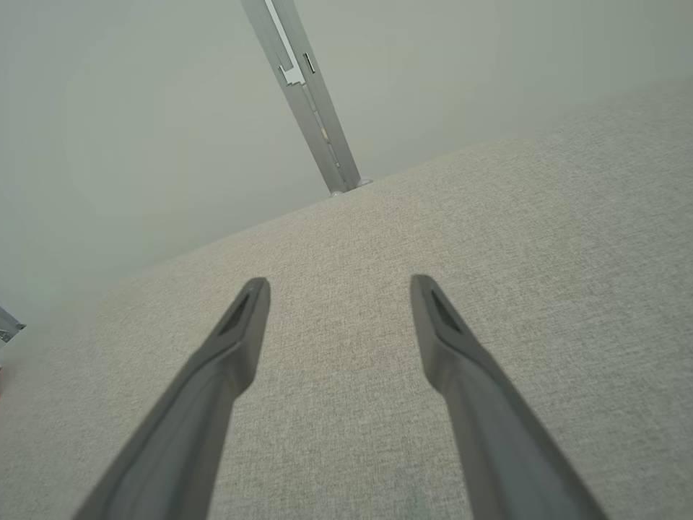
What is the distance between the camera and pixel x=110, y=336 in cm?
Measured from the camera, pixel x=110, y=336 is 37.5 centimeters away.

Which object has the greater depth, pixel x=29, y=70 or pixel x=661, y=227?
Of pixel x=29, y=70 and pixel x=661, y=227, the more distant from the viewpoint is pixel x=29, y=70.

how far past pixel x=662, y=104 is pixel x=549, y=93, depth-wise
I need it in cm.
In this image, pixel x=549, y=93 is behind pixel x=662, y=104 by roughly 33.7 centimeters.

